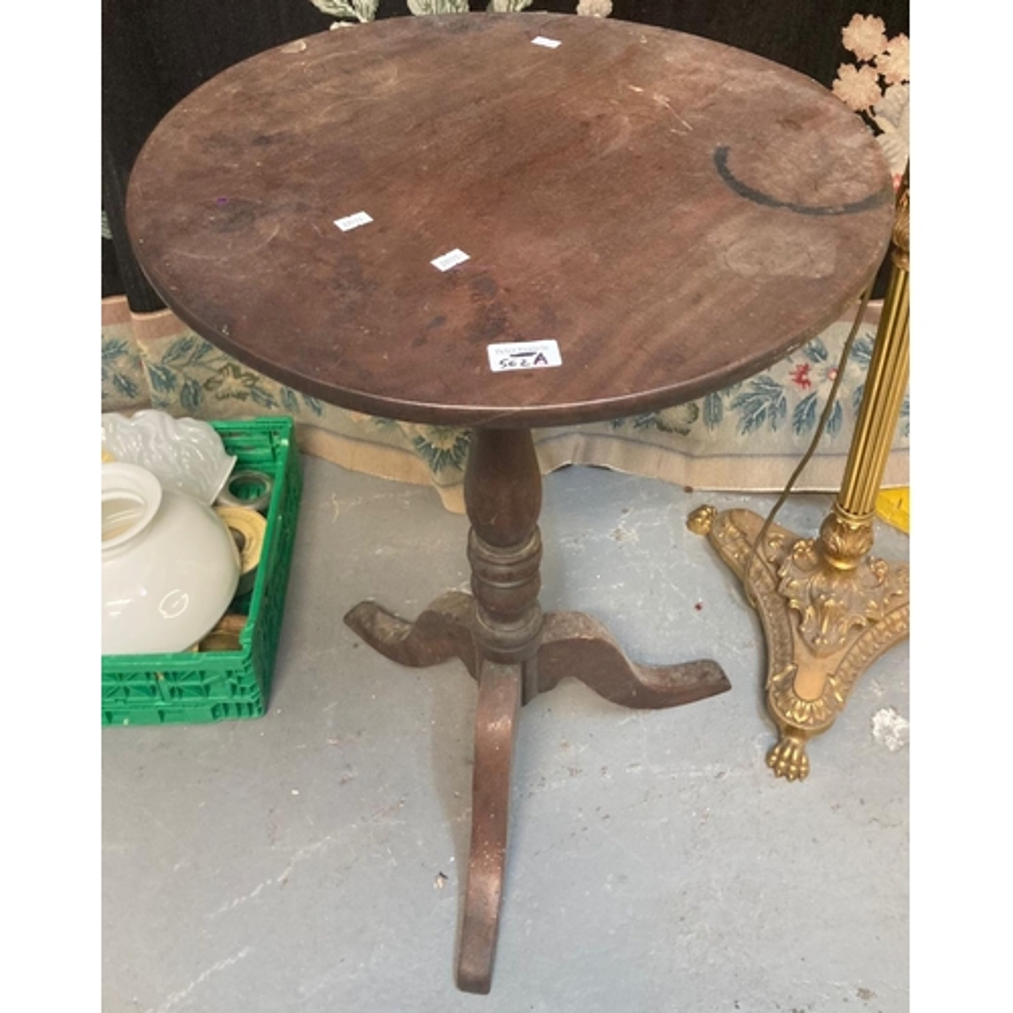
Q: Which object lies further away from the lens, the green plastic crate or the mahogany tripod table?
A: green plastic crate
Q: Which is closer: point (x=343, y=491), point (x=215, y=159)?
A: point (x=215, y=159)
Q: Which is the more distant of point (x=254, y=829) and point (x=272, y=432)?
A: point (x=272, y=432)
